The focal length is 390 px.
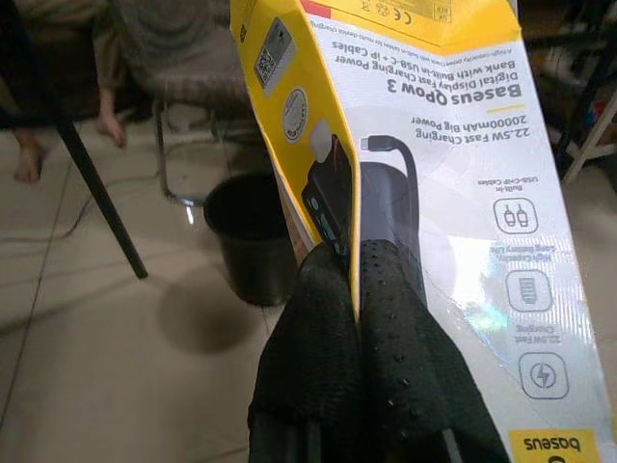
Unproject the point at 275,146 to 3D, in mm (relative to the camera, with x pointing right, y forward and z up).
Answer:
(-11, 116, 25)

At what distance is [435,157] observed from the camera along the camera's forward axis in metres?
0.126

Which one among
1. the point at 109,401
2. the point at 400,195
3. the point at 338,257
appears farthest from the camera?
the point at 109,401

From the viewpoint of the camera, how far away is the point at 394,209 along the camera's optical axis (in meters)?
0.114

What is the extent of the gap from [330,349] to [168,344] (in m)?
0.947

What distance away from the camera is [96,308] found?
973mm

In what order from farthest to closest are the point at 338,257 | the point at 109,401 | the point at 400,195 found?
the point at 109,401, the point at 400,195, the point at 338,257

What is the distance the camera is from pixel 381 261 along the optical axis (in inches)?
3.28

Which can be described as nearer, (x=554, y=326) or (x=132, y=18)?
(x=554, y=326)

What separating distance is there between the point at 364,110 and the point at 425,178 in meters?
0.028

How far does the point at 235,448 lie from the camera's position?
78.4 centimetres

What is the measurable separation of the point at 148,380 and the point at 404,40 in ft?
2.996

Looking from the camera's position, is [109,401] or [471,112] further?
[109,401]

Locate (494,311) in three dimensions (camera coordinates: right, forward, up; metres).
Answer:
(0.051, 0.109, -0.022)

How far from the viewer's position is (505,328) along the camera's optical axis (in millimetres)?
107

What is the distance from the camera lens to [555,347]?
0.340 feet

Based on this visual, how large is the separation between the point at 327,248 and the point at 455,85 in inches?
3.35

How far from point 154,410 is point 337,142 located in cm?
90.3

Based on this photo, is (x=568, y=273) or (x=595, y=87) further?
(x=595, y=87)

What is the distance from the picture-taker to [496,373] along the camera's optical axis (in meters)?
0.104

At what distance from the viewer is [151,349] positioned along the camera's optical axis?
0.903 m

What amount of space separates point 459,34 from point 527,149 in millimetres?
53

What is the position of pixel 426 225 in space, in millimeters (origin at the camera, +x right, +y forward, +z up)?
(34, 117, 2)
